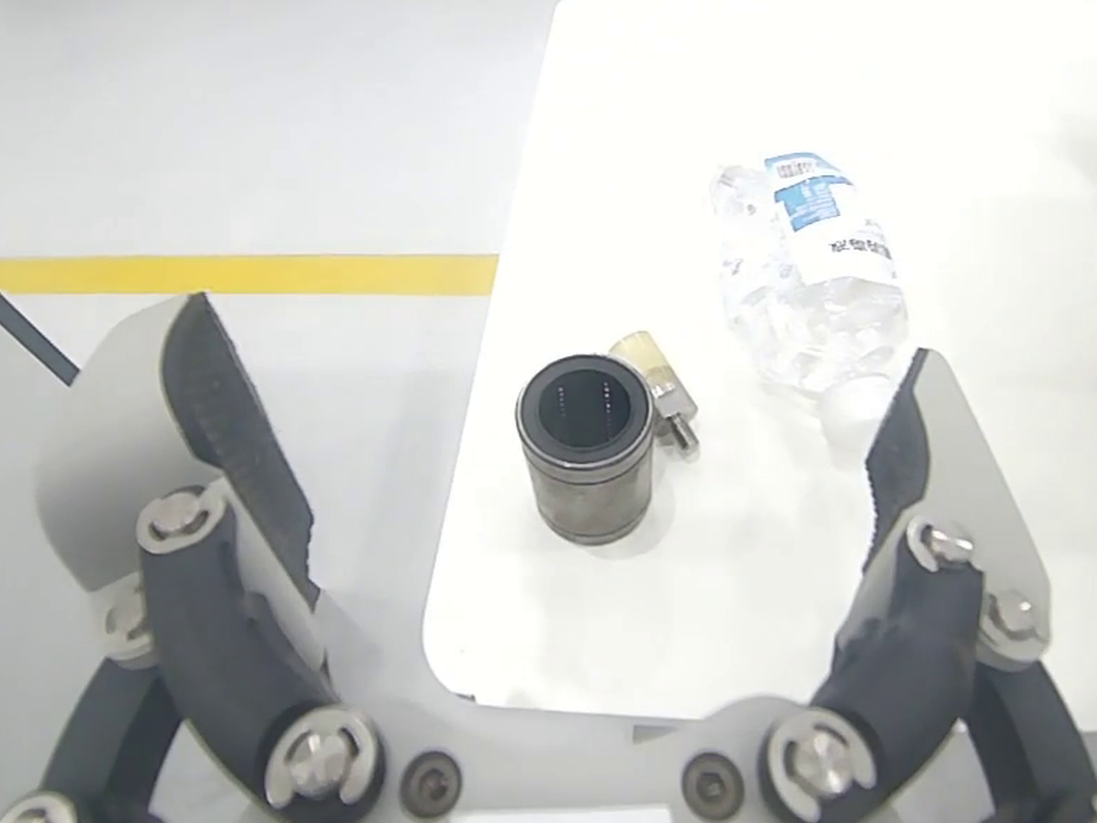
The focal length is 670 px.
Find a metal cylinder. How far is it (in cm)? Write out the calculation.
Position in the image: (589, 459)
Opposite edges: (528, 464), (655, 433)
Size in pixels = sqrt((655 - 528)^2 + (464 - 433)^2) = 131 px
True size: about 4.7 cm
Depth = focal length * true size / size in pixels = 670 * 4.7 / 131 = 24.0 cm
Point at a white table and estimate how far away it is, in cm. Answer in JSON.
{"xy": [996, 69], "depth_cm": 50.7}
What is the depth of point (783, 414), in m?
0.322
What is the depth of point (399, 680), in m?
0.811
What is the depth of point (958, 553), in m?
0.085
